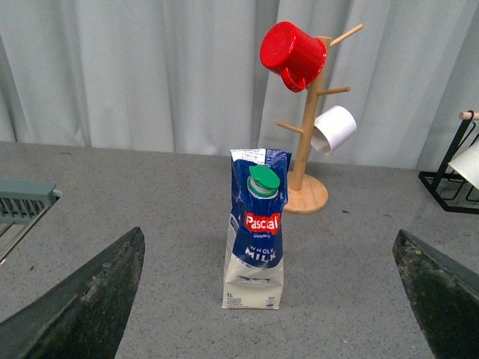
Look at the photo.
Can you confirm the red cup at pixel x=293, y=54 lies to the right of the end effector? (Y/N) Y
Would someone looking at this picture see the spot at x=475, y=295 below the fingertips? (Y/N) Y
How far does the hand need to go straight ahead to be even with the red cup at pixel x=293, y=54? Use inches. 14
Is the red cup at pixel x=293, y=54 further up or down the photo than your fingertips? up
